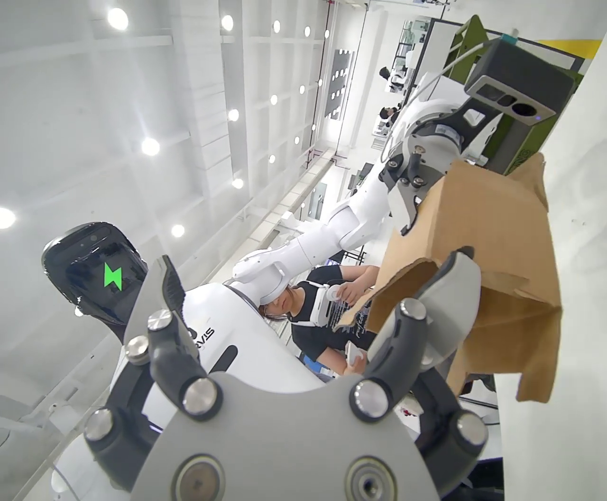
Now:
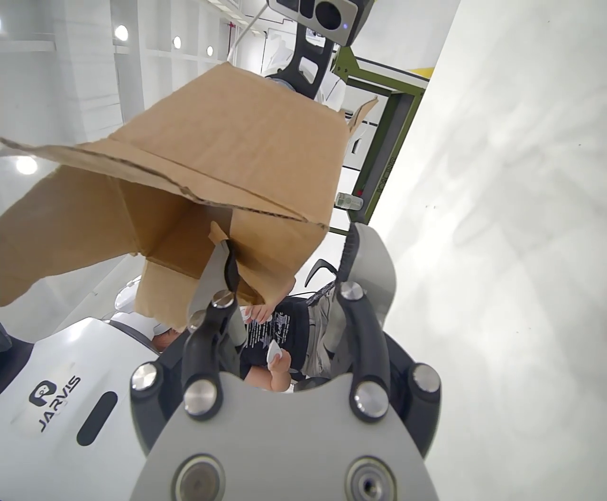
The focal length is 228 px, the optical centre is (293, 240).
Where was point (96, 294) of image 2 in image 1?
[198, 257]
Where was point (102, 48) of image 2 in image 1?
[211, 39]
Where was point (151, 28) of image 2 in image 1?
[253, 15]
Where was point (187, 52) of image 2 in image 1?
[285, 36]
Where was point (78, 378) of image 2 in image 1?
[212, 330]
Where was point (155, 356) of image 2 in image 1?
[263, 323]
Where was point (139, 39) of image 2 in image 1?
[243, 27]
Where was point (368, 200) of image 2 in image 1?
hidden
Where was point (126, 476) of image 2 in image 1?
hidden
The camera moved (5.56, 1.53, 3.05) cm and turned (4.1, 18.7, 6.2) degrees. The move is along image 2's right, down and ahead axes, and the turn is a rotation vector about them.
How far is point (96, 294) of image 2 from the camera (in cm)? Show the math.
In image 1: (198, 257)
Lens distortion: small
With the camera's turn undone = (198, 257) rotated by (-4.1, -18.7, -6.2) degrees = (95, 297)
Shift in y = 297 - 294 = 3 px, too small to triangulate
Depth ≈ 389.4 cm
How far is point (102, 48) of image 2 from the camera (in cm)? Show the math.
In image 1: (211, 39)
Lens distortion: too large to triangulate
Depth ≈ 319.0 cm
